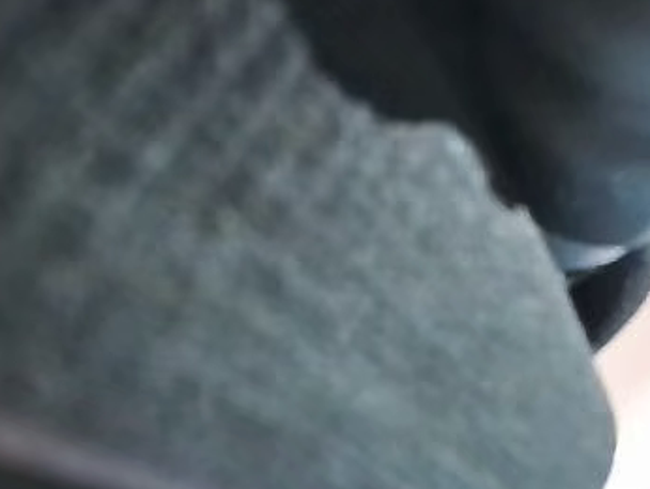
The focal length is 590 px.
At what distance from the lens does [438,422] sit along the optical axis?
0.215ft

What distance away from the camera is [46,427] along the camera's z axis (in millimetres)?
37

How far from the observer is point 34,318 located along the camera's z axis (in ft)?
0.13

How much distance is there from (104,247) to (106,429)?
1.2cm

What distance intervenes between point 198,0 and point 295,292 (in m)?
0.03

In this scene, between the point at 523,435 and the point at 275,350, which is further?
the point at 523,435

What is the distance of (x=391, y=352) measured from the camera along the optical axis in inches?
2.46

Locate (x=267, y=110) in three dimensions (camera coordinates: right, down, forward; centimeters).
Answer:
(-0.5, -1.2, 5.3)

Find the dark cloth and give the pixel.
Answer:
[211,269]

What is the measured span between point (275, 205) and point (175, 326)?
0.043 ft

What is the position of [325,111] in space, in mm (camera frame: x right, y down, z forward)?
(0, -13, 60)

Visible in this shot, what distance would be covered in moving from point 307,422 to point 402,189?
32 mm

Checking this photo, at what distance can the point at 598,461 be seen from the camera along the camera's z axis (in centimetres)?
7.6

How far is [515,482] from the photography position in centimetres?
6.4

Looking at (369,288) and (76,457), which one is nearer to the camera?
(76,457)

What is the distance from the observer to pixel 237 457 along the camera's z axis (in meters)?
0.04

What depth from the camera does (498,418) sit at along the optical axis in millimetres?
65
